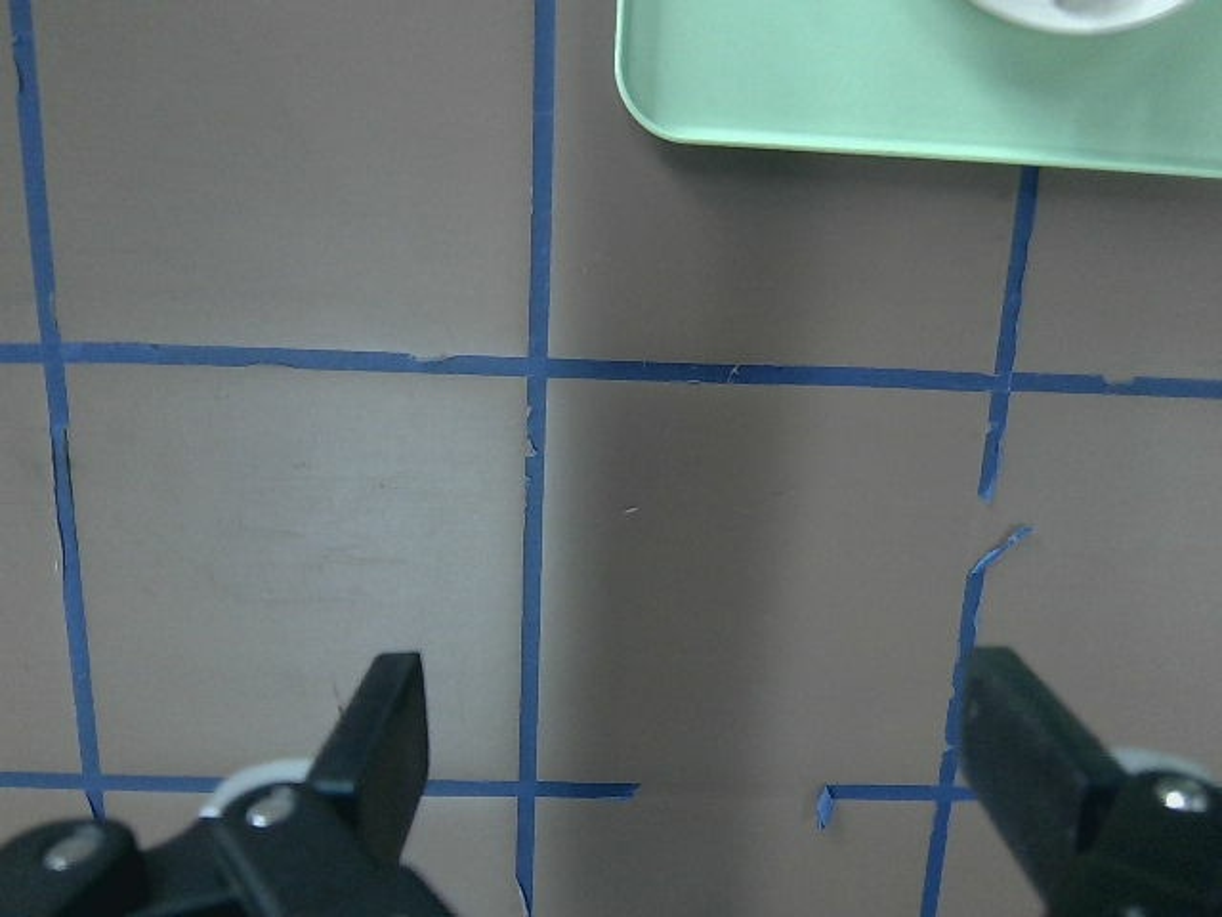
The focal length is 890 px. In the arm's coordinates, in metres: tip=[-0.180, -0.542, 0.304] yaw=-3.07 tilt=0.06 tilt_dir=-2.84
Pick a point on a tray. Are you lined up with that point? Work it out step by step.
Tray: pixel (888, 77)
Where the gripper would land: (627, 417)
Offset right in the image ≈ 0.127 m
Offset up in the image ≈ 0.161 m
Image right, in the arm's axes = (cos(yaw), sin(yaw)) = (cos(-3.07), sin(-3.07)) = (-0.997, -0.072)
Image up, in the arm's axes = (-sin(yaw), cos(yaw)) = (0.072, -0.997)
Move = offset right * image right + offset up * image up = 0.127 * (-0.997, -0.072) + 0.161 * (0.072, -0.997) = (-0.115, -0.170) m
Goal = tip + move = (-0.180, -0.542) + (-0.115, -0.170) = (-0.295, -0.712) m
Distance to move = sqrt((-0.115)^2 + (-0.170)^2) = 0.205 m
Lined up (within 0.02 m)? 0.205 >= 0.02, so no
